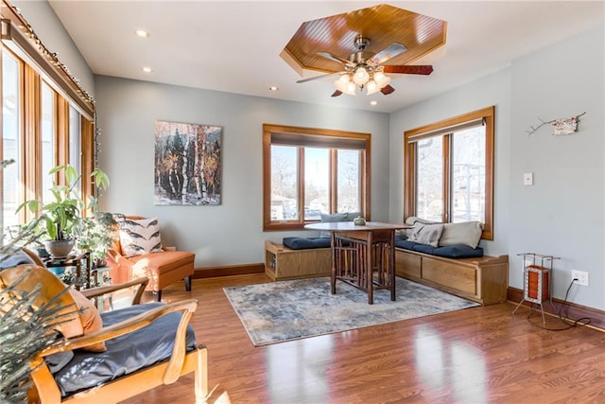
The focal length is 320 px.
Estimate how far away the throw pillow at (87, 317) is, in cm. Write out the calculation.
Edge pixels: (78, 291), (94, 351)
True size ≈ 26.9 cm
Apparent size = √((94 - 78)² + (351 - 291)²) = 62 px
Depth = focal length · true size / apparent size = 320 · 26.9 / 62 = 138.8 cm
